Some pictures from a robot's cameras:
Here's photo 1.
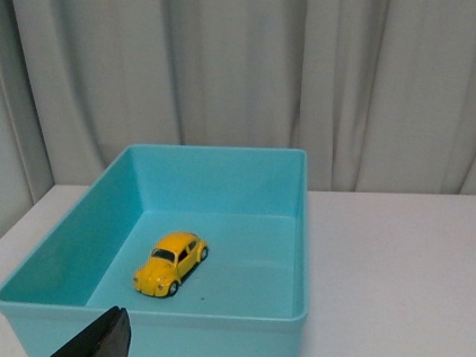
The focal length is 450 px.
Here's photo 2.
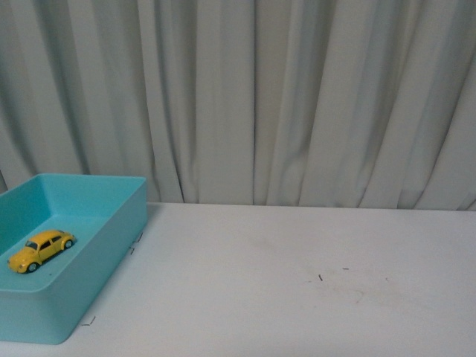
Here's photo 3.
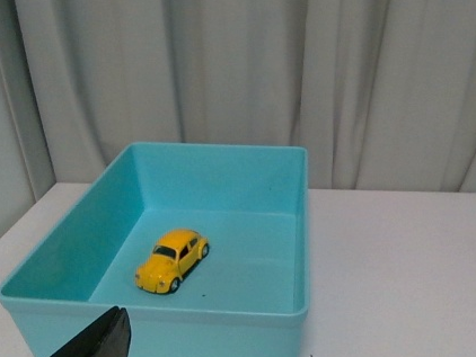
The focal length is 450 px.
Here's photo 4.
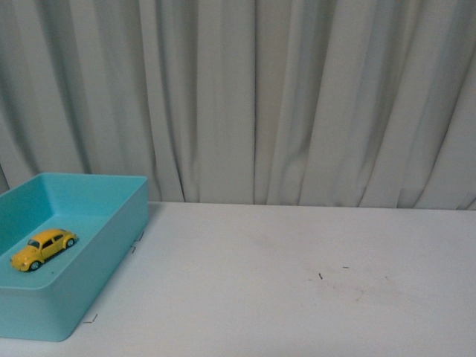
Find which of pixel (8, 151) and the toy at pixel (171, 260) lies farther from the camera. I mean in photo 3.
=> Pixel (8, 151)
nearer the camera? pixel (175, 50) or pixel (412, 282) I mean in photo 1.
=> Pixel (412, 282)
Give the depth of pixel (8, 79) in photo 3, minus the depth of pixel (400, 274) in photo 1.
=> 9.2 cm
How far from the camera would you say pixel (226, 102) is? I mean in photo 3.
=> 62.3 cm
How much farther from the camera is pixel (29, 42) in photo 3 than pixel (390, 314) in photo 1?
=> 16.0 cm
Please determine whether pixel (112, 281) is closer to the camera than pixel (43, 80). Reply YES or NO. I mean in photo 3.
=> YES
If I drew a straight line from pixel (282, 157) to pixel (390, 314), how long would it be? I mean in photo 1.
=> 23.3 cm
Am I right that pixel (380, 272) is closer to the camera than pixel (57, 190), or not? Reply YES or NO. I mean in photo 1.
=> YES
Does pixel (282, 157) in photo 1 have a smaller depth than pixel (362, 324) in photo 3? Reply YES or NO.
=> NO
